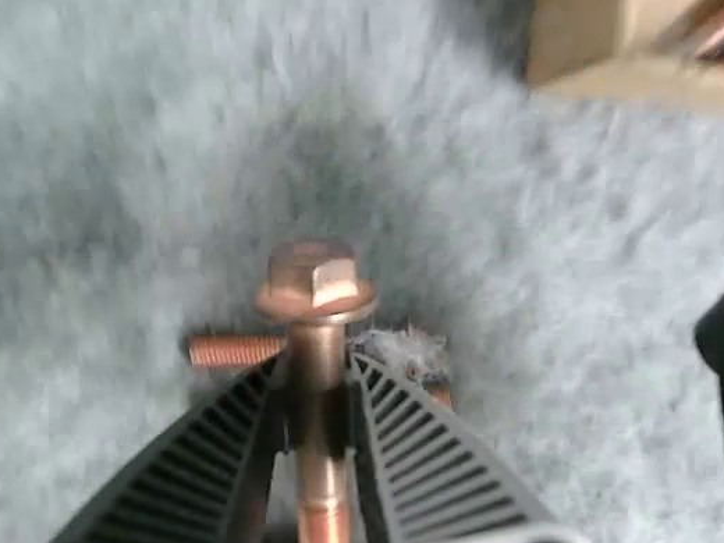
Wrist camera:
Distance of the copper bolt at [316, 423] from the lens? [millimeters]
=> 116 mm
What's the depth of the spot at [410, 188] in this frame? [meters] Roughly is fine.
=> 0.20 m
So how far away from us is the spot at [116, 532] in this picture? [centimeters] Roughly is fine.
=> 8 cm
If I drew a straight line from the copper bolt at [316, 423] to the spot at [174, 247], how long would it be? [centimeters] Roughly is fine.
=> 9 cm
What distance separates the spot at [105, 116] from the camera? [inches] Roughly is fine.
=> 7 in
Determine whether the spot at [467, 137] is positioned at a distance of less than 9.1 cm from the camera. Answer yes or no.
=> no
